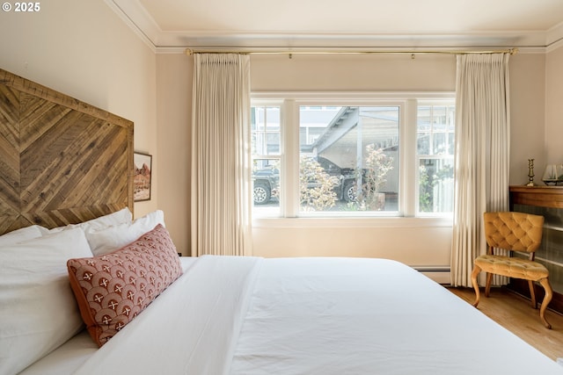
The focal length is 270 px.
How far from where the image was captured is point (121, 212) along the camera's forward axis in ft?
6.01

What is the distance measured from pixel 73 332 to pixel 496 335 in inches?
61.3

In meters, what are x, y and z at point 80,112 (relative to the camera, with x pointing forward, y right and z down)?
(1.59, -1.19, -0.44)

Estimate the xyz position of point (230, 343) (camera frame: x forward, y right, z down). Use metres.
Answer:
(0.91, -0.17, 0.53)

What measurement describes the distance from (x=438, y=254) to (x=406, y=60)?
216 centimetres

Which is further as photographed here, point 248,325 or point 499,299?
point 499,299

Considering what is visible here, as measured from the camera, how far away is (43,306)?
90cm

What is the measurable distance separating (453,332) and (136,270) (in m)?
1.28

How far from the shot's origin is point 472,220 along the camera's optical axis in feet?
9.45

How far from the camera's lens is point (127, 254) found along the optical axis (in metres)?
1.18

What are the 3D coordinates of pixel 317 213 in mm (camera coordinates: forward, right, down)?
(3057, 404, 300)

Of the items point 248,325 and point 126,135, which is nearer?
point 248,325

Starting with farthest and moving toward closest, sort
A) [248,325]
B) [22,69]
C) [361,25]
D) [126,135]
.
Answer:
1. [361,25]
2. [126,135]
3. [22,69]
4. [248,325]

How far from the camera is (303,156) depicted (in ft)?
10.00

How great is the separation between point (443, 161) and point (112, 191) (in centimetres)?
327

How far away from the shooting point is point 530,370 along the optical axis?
82 centimetres

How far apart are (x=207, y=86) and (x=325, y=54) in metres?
1.30

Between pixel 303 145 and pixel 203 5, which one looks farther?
pixel 303 145

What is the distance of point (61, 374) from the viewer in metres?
0.79

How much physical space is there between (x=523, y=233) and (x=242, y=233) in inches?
109

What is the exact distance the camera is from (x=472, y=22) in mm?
2615

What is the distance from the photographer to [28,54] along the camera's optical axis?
1402 mm

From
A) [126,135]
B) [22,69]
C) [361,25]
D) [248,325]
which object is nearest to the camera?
[248,325]
